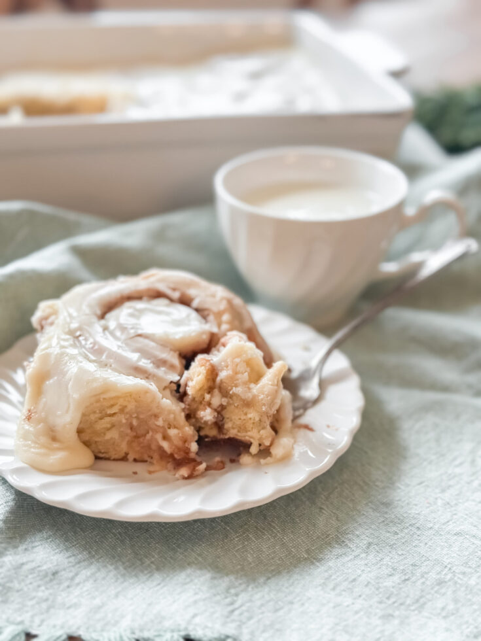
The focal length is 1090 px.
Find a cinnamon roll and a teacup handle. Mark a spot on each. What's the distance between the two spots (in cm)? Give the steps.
Cinnamon roll: at (151, 377), depth ~ 39.1 cm
Teacup handle: at (417, 218), depth ~ 50.0 cm
Offset across the image ~ 13.2 cm
Depth offset = 50.0 - 39.1 = 10.9 cm
Distance = sqrt(offset across the image**2 + depth offset**2) = sqrt(13.2**2 + 10.9**2) = 17.1 cm
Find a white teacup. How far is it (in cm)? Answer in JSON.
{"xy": [318, 244], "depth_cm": 47.2}
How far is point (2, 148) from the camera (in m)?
0.52
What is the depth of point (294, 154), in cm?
52.1
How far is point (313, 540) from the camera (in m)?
0.38
